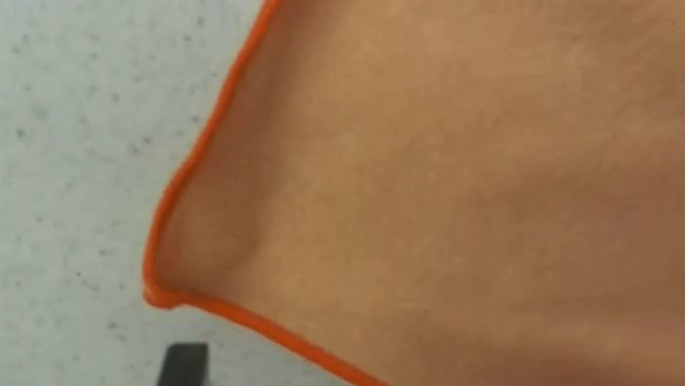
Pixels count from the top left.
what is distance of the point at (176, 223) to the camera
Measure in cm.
Close to 23.7 centimetres.
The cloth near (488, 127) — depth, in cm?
Approximately 23.1 centimetres.
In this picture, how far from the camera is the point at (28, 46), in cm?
Roughly 23.5 centimetres.
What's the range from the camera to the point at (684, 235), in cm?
Somewhere near 23.5 centimetres.
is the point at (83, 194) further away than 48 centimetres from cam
No
